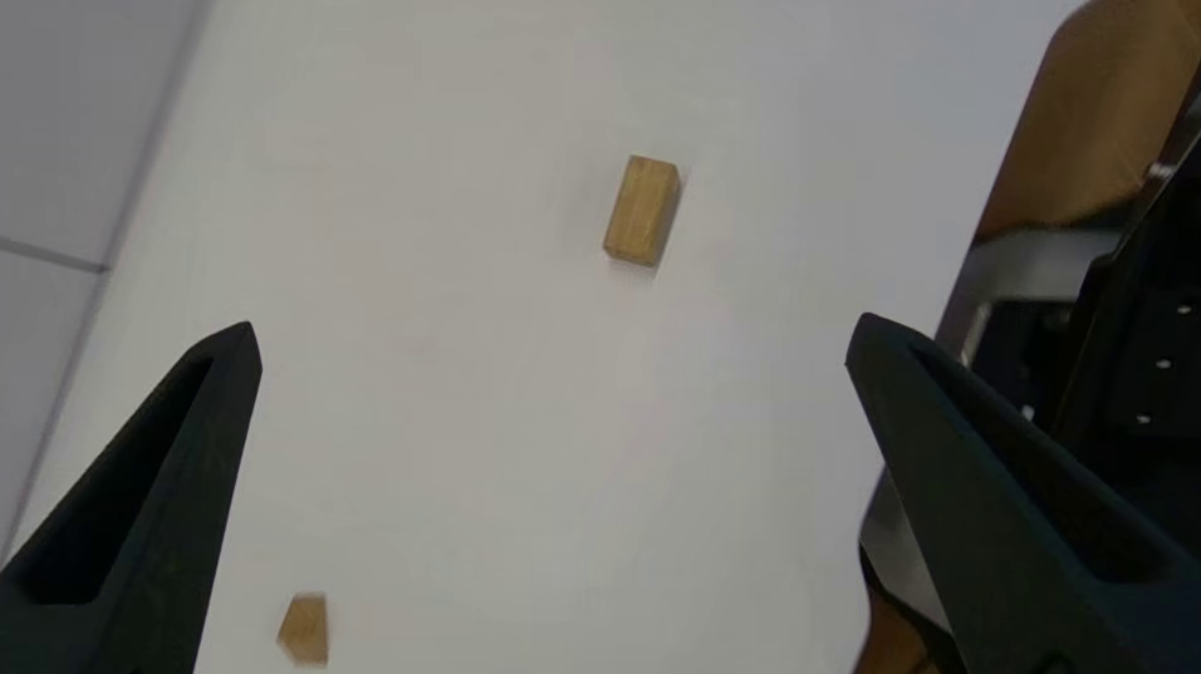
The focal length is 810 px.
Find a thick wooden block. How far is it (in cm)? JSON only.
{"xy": [647, 197], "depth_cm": 48.5}
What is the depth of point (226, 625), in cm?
58.6
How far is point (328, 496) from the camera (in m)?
0.571
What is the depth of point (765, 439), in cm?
49.4
